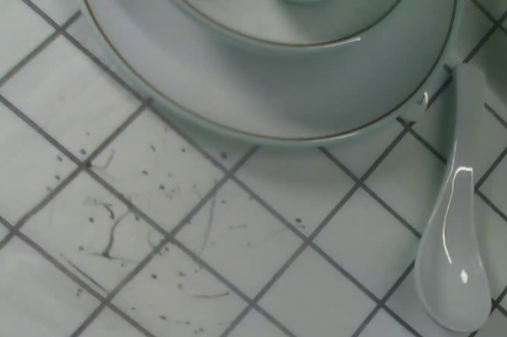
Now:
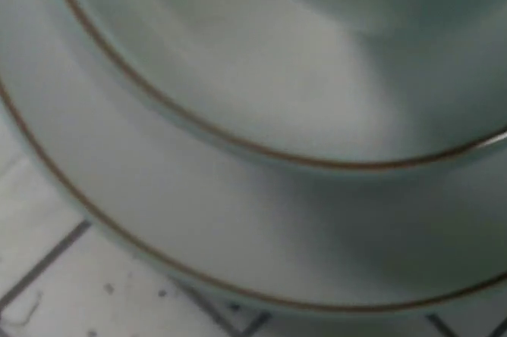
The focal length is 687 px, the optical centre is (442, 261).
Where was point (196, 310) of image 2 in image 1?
[204, 158]
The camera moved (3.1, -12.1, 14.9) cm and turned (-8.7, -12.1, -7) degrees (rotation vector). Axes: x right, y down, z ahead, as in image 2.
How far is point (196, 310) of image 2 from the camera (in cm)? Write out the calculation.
Same point in image 1: (204, 158)
Lens distortion: small
Without the rotation = (204, 158) rotated by (8.7, 12.1, 7) degrees = (372, 36)
Disparity in y = 36 - 310 = -274 px
Pixels from centre = 36 - 261 = -225 px
Depth = (focal length · move down - pixels from centre · move ahead) / disparity = (687 · (-12.1) - (-225) · 14.9) / (-274) = (-8312.7 - (-3352.5)) / (-274) = -4960.2 / (-274) = 18.1 cm
